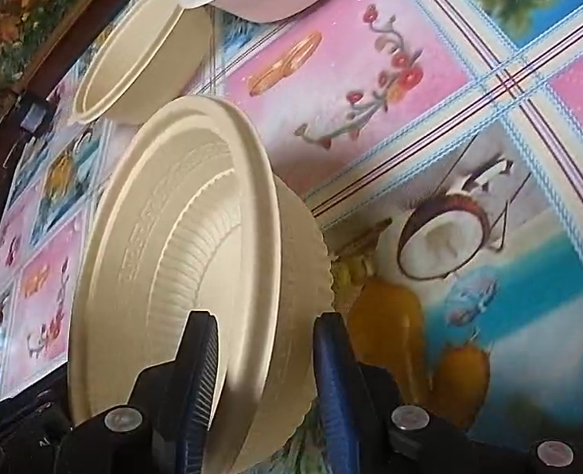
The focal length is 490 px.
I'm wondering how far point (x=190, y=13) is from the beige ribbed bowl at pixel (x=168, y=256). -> 18.7 centimeters
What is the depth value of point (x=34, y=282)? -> 39.4 centimeters
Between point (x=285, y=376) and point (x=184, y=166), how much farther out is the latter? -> 6.8 centimeters
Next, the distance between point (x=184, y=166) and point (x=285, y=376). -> 10.2 centimeters
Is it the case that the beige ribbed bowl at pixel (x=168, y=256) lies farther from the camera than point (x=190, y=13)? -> no
